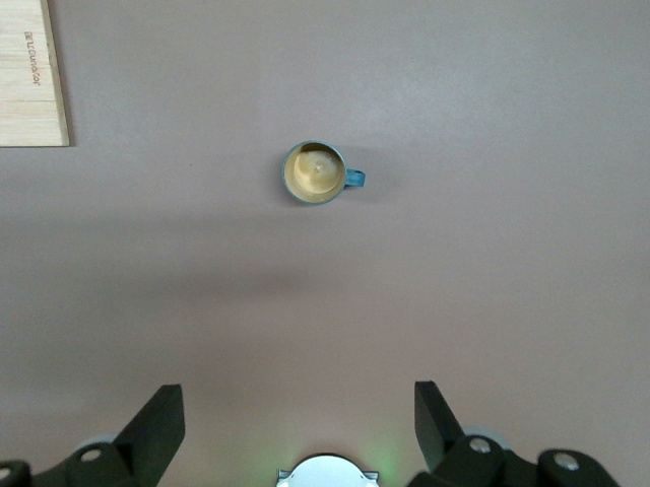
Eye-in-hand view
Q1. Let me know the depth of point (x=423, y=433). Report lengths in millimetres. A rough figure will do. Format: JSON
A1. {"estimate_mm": 135}

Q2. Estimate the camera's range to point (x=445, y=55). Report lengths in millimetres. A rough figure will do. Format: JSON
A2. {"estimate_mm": 551}

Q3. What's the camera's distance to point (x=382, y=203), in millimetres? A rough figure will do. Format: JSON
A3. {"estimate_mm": 603}

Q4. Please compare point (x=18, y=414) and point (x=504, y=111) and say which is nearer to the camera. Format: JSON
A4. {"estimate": "point (x=504, y=111)"}

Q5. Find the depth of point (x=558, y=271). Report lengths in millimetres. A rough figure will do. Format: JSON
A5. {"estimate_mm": 620}

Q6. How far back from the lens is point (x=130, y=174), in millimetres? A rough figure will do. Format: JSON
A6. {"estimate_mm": 603}

